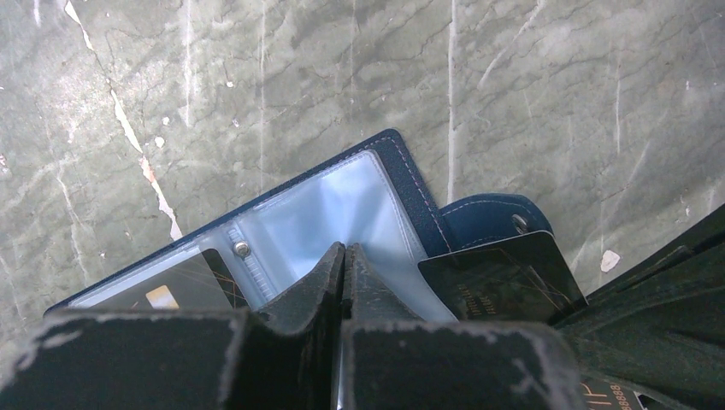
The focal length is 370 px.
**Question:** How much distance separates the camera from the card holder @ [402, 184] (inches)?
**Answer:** 6.0 in

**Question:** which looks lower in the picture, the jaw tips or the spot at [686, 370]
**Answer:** the spot at [686, 370]

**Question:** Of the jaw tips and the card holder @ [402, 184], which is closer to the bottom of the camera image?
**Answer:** the jaw tips

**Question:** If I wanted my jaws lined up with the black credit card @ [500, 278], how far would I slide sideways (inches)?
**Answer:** 2.2 in to the right

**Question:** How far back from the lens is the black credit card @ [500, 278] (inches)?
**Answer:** 5.1 in

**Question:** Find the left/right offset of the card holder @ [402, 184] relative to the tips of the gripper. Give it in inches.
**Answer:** 0.9 in to the right

